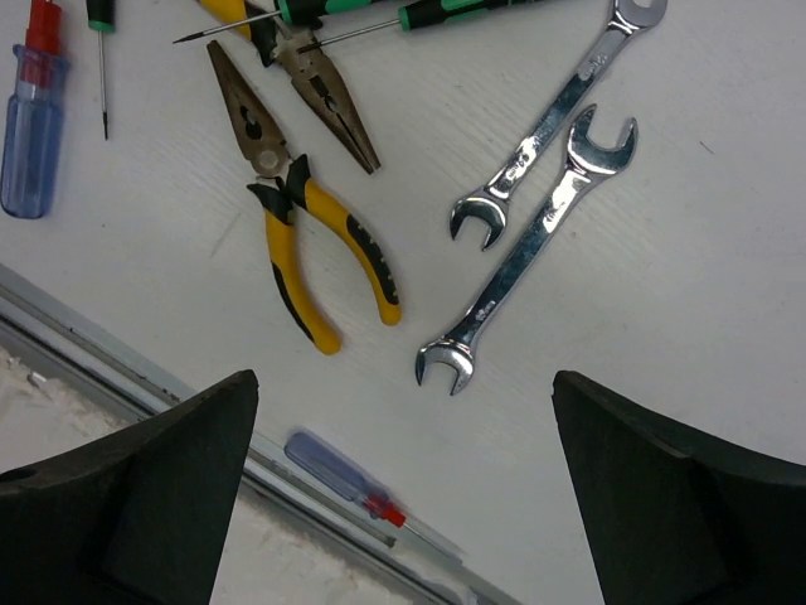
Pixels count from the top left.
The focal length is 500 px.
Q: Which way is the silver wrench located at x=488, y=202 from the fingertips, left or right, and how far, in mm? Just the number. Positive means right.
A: 43
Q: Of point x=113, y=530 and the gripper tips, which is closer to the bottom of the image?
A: Point x=113, y=530
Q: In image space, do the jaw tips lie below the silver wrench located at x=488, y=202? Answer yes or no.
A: Yes
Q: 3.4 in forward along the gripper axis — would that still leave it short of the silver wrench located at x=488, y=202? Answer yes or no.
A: Yes
